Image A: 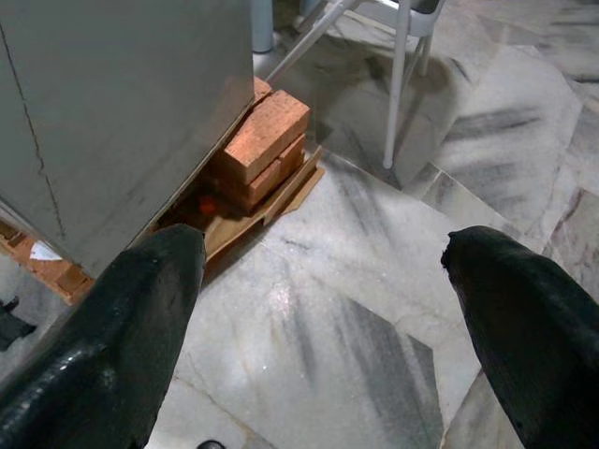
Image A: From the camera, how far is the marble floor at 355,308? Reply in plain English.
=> The depth is 805mm.
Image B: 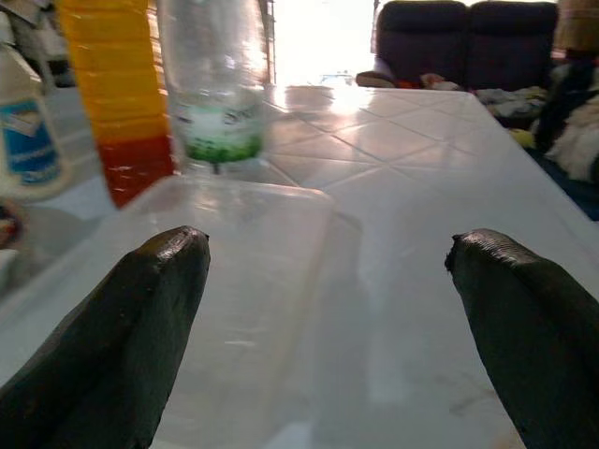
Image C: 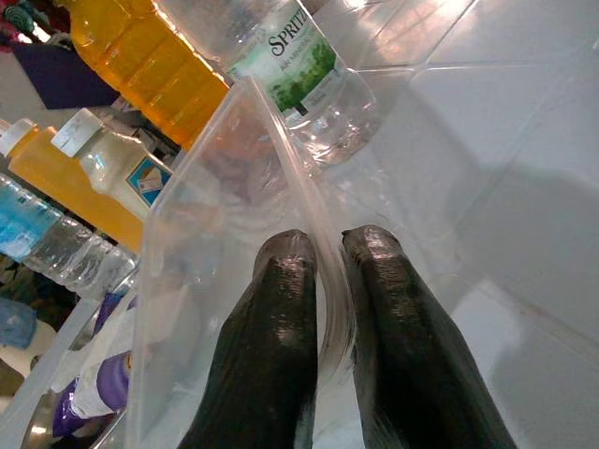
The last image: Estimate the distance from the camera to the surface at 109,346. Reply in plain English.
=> It's roughly 236mm from the lens.
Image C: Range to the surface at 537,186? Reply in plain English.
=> 134mm, roughly.
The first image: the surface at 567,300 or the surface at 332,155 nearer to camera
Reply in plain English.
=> The surface at 567,300 is closest.
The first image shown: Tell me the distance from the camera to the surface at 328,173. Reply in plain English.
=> Somewhere near 956mm.
